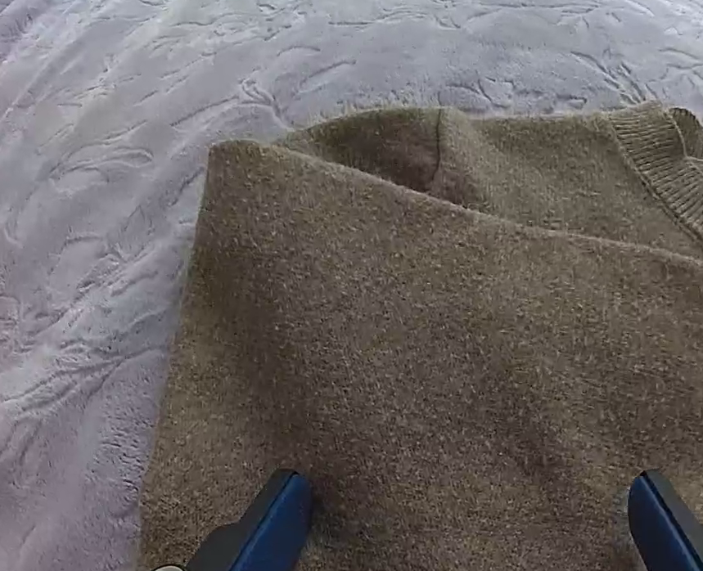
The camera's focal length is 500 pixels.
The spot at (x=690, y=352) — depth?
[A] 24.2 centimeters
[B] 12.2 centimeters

[B] 12.2 centimeters

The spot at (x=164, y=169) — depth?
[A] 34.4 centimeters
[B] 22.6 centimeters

[B] 22.6 centimeters

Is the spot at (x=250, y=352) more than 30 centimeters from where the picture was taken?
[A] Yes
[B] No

[B] No

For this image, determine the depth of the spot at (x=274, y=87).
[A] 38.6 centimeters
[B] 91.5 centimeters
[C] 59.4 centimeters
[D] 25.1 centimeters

[D] 25.1 centimeters

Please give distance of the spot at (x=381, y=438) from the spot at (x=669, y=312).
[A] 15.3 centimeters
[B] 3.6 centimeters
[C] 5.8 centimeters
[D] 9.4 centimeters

[D] 9.4 centimeters

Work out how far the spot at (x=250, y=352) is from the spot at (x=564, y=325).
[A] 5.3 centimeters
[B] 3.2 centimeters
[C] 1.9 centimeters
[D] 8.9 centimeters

[D] 8.9 centimeters

